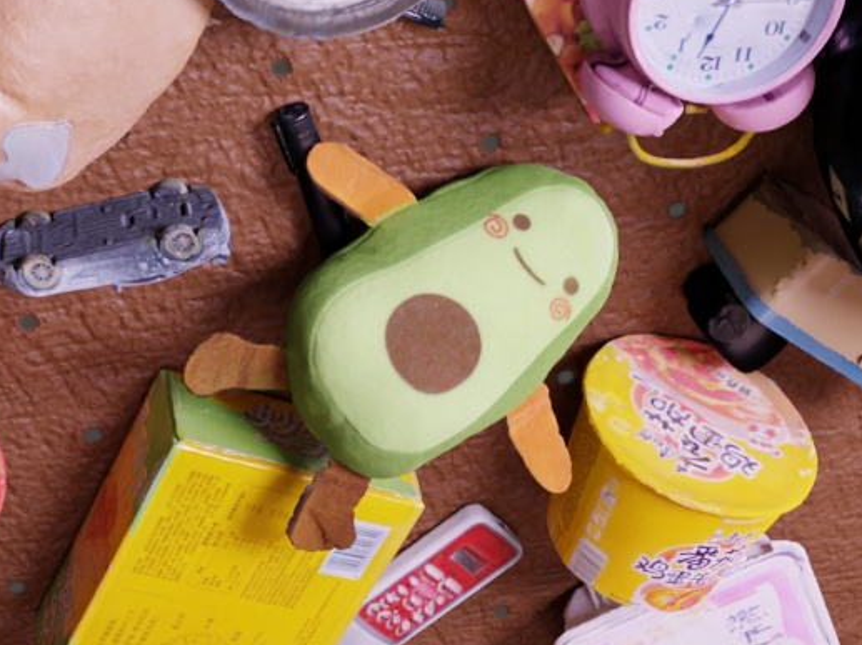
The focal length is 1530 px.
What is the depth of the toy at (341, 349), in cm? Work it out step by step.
Opposite edges: (193, 352), (569, 349)
Physical size ~ 19.5 cm
Apparent size = sqrt((569 - 193)**2 + (352 - 349)**2) = 376 px
Distance = focal length * physical size / apparent size = 1530 * 19.5 / 376 = 79.3 cm
